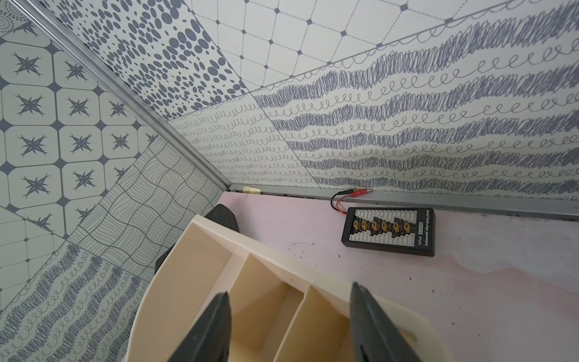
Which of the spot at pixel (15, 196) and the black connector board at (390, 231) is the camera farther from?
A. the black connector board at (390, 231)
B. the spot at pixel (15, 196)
B
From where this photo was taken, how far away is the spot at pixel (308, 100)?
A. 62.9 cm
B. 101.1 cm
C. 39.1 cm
C
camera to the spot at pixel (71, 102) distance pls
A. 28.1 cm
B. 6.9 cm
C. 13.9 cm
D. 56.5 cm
D
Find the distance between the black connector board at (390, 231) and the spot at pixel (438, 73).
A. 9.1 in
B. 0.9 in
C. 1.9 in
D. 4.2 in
A
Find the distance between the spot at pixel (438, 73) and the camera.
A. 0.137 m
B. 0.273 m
B
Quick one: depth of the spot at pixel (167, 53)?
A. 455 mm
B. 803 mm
A
